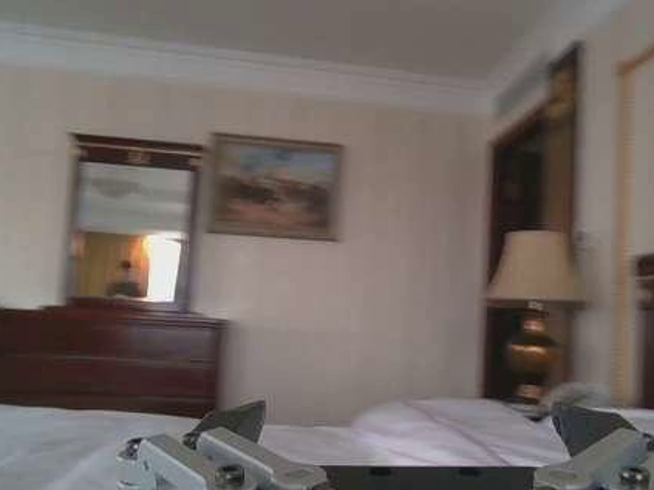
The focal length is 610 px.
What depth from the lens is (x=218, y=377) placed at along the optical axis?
3.10 metres

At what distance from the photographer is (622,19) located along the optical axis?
241.6cm

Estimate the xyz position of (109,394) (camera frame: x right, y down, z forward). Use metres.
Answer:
(-1.064, 0.741, 3.044)

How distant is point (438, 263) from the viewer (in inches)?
147.72

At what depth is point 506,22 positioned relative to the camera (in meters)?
3.12

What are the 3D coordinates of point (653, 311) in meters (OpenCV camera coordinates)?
(1.107, 0.225, 1.954)

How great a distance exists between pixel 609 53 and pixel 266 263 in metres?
2.14

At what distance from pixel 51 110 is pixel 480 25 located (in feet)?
8.00

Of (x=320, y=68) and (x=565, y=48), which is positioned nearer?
(x=565, y=48)

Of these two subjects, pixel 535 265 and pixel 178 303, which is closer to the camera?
pixel 535 265

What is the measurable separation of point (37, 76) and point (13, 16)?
32.5cm

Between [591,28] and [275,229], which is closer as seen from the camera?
[591,28]

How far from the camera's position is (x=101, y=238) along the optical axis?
3.54 meters

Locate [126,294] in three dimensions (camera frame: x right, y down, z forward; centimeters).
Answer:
(-112.4, 28.4, 351.9)

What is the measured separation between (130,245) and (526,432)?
277.9 centimetres

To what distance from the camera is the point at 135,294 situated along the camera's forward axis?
3.52 metres

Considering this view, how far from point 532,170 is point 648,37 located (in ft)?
4.75

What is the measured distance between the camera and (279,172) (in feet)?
12.21

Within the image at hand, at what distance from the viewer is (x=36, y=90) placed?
363.2 cm

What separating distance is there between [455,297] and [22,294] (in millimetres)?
2490

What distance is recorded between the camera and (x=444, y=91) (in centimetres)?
389.6

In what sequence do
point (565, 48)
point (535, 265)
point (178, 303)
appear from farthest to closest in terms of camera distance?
1. point (178, 303)
2. point (565, 48)
3. point (535, 265)

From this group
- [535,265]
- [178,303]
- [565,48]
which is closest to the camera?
[535,265]
